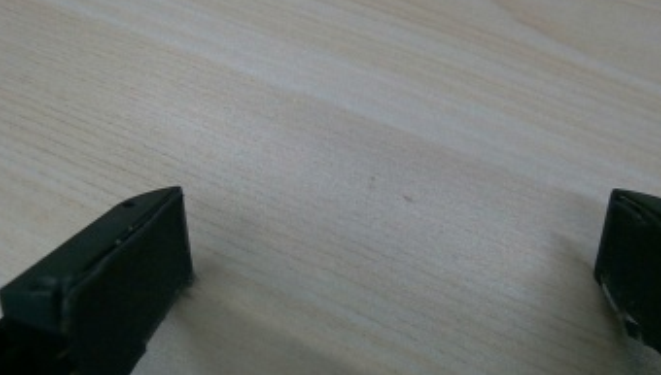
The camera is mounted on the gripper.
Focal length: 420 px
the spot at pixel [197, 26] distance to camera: 13.6 centimetres
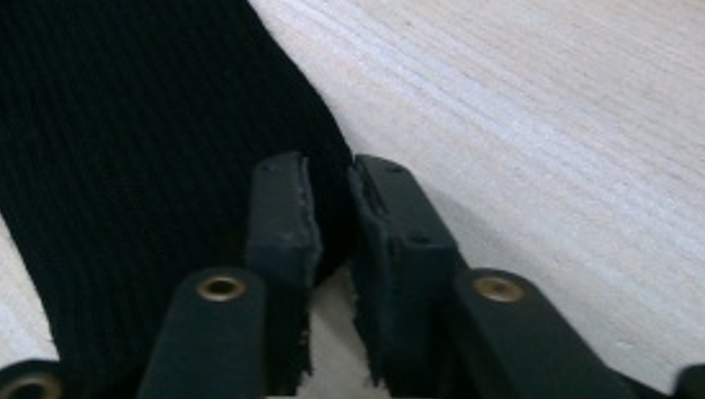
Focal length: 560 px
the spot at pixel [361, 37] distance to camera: 13.1 centimetres
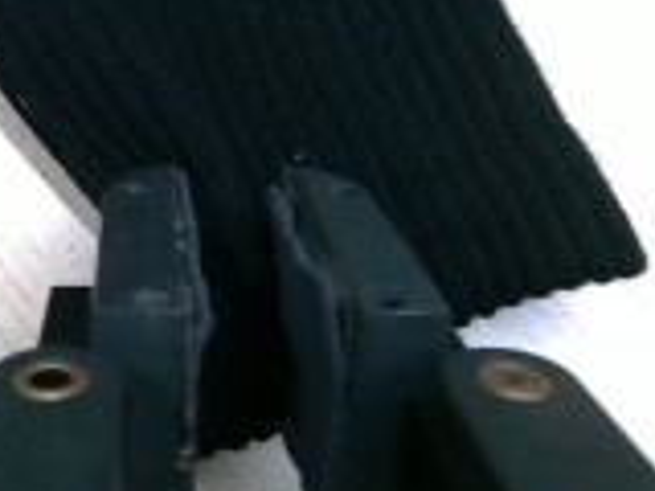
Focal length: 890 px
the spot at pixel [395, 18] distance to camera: 11.1 centimetres
